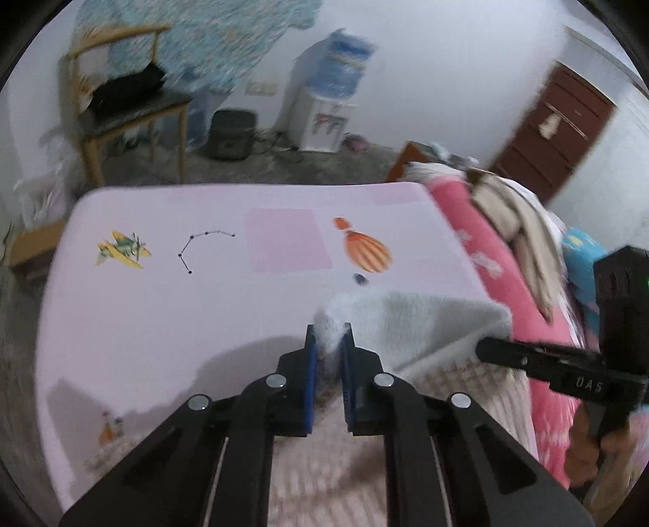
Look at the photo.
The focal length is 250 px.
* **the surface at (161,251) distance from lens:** 22.4 cm
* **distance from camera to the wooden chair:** 49.1 cm
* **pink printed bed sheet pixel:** (162,308)
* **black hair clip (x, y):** not in this picture
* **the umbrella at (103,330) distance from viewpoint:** not in frame
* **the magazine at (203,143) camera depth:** magazine not visible
